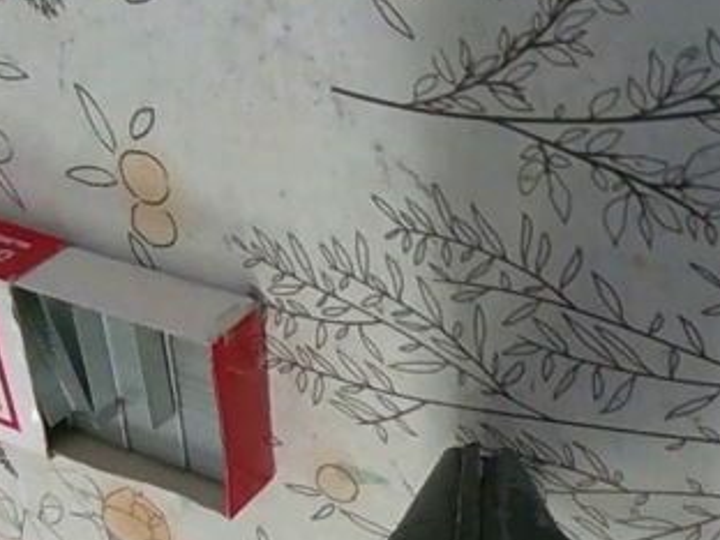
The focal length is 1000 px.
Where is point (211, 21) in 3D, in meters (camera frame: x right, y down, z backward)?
(-0.019, -0.033, -0.142)

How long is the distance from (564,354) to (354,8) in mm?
53

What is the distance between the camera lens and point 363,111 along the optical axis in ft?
0.441

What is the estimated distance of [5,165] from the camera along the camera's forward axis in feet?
0.582

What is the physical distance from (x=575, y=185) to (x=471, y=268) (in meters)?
0.020

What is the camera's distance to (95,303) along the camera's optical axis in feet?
0.530

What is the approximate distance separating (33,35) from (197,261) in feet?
0.135

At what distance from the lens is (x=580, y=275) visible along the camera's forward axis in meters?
0.127

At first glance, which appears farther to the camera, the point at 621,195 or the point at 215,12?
the point at 215,12

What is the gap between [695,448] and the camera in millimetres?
129

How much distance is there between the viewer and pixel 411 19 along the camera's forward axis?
125 mm

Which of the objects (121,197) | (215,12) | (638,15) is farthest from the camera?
(121,197)

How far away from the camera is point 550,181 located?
124mm

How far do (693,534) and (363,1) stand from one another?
0.085 metres

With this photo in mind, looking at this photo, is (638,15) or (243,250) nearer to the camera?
(638,15)

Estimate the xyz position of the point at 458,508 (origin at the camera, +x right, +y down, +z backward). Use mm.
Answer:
(11, 27, -113)

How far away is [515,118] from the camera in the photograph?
0.123 m

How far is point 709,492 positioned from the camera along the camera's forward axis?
13.1 centimetres

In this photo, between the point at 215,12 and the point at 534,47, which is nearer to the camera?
the point at 534,47

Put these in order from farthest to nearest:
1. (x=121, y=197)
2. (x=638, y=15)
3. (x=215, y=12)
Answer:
(x=121, y=197)
(x=215, y=12)
(x=638, y=15)

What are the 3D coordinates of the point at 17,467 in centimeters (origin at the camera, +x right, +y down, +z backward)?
(-7.2, 4.2, -22.1)

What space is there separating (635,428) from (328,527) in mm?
66
